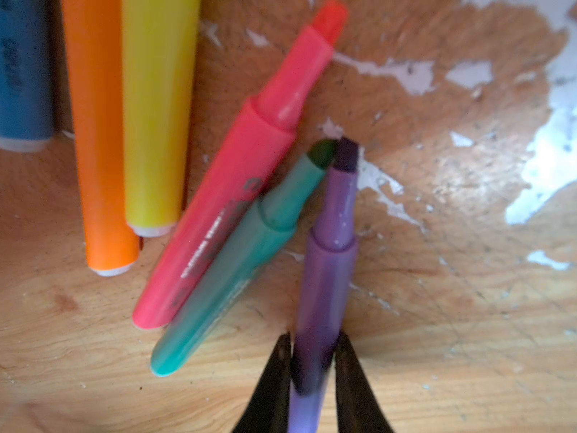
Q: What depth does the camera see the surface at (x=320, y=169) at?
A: 62 millimetres.
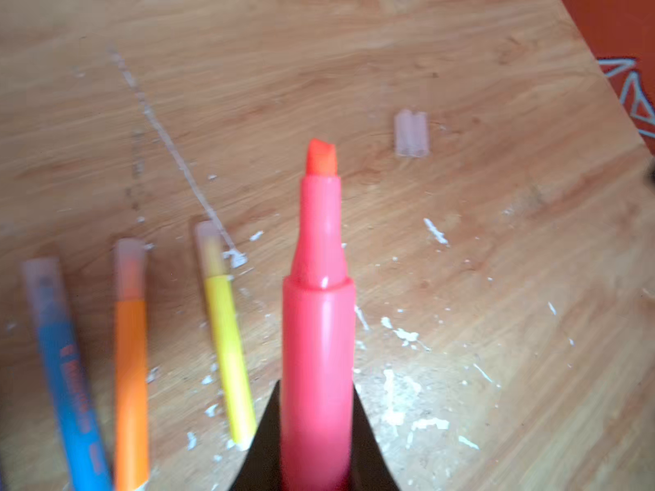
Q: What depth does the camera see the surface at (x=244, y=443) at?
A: 168 millimetres.
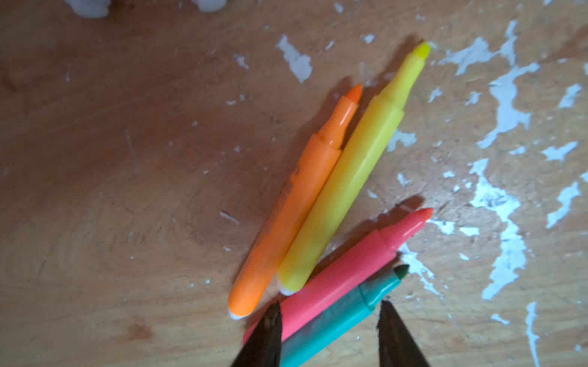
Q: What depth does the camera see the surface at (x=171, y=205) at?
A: 143 millimetres.
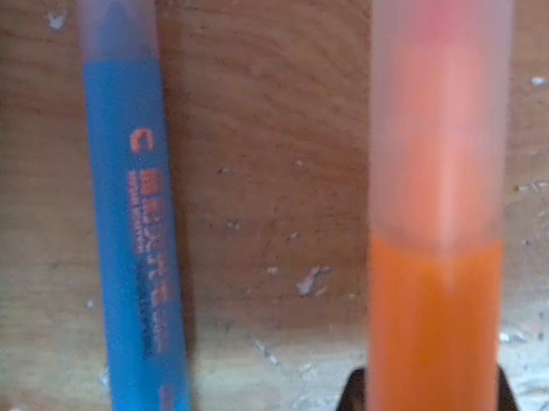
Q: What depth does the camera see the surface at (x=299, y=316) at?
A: 138 millimetres.
